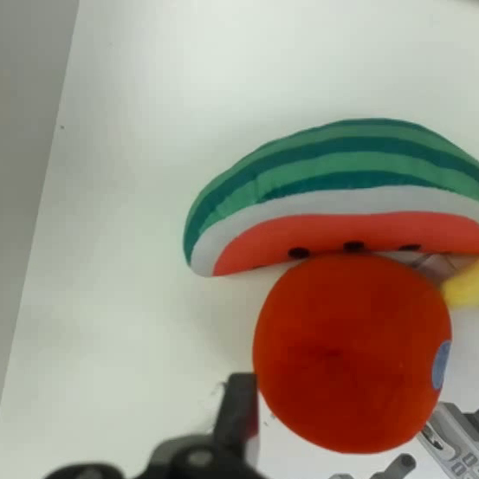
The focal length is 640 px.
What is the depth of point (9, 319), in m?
0.302
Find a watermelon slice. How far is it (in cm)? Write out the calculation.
Pixel: (365, 184)
Edges: (337, 122), (347, 250)
Apparent size = sqrt((347 - 337)**2 + (250 - 122)**2) = 128 px
Actual size ~ 4.9 cm
Depth = focal length * actual size / apparent size = 640 * 4.9 / 128 = 24.5 cm
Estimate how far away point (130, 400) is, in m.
0.318
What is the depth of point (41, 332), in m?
0.310
